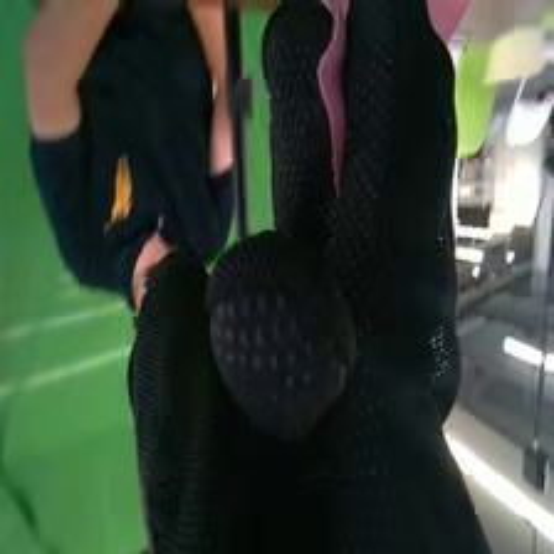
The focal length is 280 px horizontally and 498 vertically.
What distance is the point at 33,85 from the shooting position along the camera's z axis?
1.953 ft

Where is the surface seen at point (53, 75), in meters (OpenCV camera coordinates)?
(-0.486, -0.242, 0.595)

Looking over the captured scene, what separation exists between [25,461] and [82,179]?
66.8 cm

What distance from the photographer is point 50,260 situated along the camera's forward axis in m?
0.912

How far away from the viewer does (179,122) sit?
28.54 inches

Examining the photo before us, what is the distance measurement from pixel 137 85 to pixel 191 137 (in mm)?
141

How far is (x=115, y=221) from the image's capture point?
702 mm

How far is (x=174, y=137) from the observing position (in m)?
0.724

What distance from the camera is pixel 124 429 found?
1099 mm

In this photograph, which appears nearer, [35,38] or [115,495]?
[35,38]

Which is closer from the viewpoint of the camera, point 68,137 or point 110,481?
point 68,137

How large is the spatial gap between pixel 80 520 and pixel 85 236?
28.05 inches

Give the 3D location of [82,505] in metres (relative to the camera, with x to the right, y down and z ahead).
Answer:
(-0.735, 0.484, 1.035)

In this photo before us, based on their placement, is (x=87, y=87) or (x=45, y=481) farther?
(x=45, y=481)

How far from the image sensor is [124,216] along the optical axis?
0.706m

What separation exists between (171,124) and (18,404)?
2.494 feet

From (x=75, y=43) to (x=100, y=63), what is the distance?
0.194 feet

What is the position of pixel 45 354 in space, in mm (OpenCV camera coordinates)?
(-790, 150, 935)

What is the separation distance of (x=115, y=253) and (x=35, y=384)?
50.8cm

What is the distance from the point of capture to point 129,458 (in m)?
1.117

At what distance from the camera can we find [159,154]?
71.7 centimetres
